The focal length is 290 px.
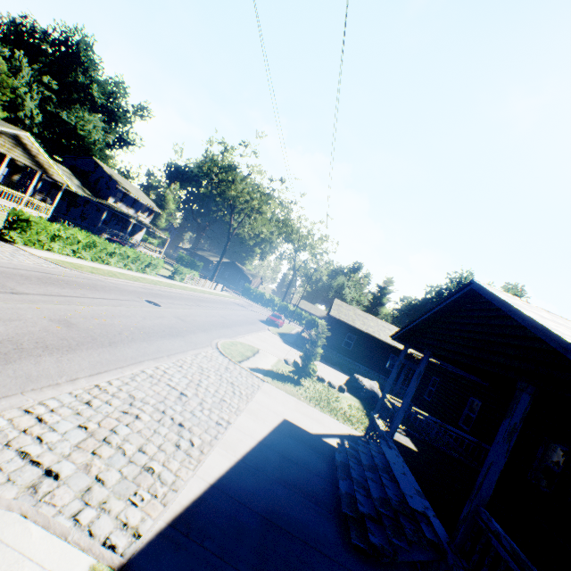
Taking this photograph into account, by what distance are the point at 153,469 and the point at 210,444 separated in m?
1.72

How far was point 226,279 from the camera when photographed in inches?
3132

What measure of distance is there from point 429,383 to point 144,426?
19526mm

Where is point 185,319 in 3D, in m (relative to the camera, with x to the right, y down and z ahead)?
(-6.25, 2.14, 17.78)

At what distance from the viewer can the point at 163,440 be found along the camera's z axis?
6172 millimetres

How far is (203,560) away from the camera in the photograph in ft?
13.6

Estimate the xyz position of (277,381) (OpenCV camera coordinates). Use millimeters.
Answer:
(-427, 4832, 14383)

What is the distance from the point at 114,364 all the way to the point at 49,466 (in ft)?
13.9

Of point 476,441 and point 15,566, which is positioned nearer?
point 15,566

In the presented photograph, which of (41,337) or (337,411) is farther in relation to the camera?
(337,411)

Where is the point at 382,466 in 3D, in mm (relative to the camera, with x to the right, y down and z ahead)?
(2723, 5082, 8031)

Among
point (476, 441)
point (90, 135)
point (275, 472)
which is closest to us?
point (275, 472)

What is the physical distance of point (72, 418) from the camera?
554 cm

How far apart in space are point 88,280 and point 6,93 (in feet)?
143

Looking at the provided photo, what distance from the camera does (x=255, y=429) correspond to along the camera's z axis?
860cm

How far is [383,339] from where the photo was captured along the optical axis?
29.7m

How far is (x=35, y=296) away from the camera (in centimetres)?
1041

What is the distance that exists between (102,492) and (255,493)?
9.69 feet

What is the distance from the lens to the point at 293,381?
1589 centimetres

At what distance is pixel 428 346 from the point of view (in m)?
10.4

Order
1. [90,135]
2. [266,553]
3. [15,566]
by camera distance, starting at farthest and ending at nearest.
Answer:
[90,135]
[266,553]
[15,566]

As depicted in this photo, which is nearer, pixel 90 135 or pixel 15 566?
pixel 15 566

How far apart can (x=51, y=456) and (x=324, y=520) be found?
5.39 metres
